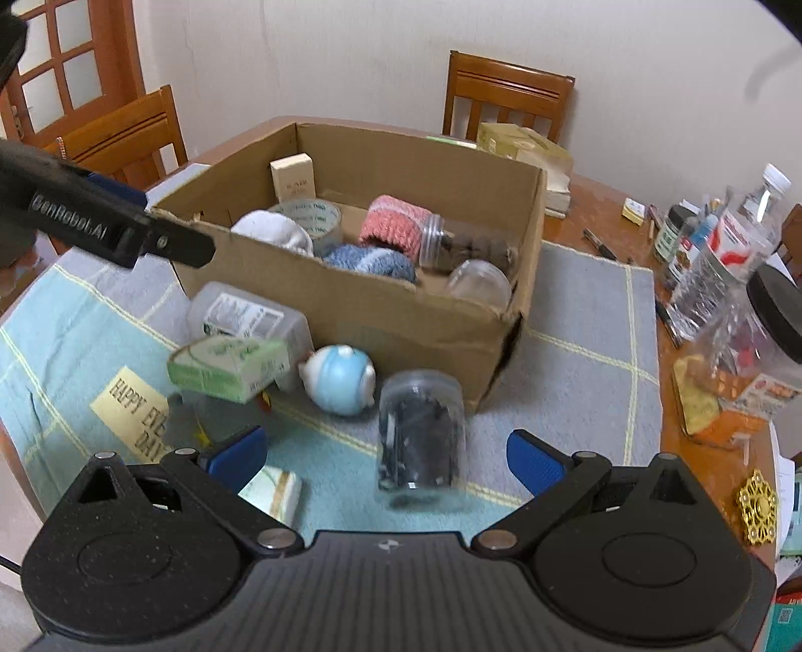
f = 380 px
[request] Stretching a string straight from the camera to each, which of the tape roll at (319, 218) or the light blue toy at (338, 376) needs less string?
[reply] the light blue toy
[request] Scanning this photo from top to bottom, which of the tape roll at (319, 218) or the light blue toy at (338, 376) do you reach last?
[reply] the light blue toy
[request] Does the tape roll at (319, 218) fall short of being as close to the camera as the light blue toy at (338, 376)?
[reply] yes
[request] If you cropped rows off the bottom of the photo one at a time, which of the light blue toy at (338, 376) or the tape roll at (319, 218) would disappear first?
[reply] the light blue toy
